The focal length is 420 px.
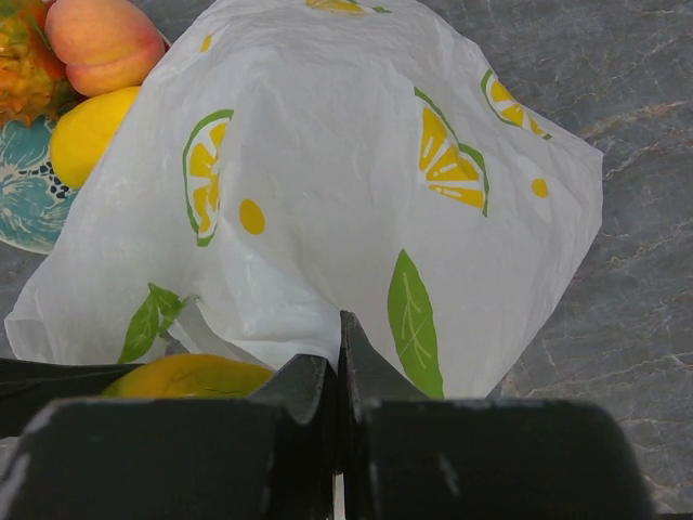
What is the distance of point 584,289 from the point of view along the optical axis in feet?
1.138

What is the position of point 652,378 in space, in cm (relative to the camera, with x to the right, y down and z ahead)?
(25.1, 9.6, 34.1)

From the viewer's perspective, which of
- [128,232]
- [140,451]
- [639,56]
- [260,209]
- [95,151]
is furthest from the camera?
[639,56]

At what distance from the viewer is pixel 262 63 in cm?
17.9

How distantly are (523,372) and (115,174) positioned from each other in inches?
12.89

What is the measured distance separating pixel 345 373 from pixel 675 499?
0.395m

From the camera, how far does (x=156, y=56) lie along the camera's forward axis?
315mm

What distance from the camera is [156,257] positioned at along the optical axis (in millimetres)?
226

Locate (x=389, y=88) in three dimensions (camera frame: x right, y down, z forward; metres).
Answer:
(0.021, -0.080, 0.194)

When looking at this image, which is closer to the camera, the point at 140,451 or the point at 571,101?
the point at 140,451

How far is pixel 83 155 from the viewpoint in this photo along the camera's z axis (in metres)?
0.309

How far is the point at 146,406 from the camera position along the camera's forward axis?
0.035 metres

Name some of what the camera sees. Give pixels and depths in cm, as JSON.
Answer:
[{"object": "plastic bag", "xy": [347, 163], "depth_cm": 18.2}, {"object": "round plate", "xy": [23, 206], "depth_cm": 35.5}]

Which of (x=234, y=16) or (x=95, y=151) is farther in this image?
(x=95, y=151)

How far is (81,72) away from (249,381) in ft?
0.873

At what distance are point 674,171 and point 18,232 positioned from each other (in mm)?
546

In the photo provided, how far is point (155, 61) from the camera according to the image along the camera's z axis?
315 mm

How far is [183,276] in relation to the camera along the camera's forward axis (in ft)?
0.740
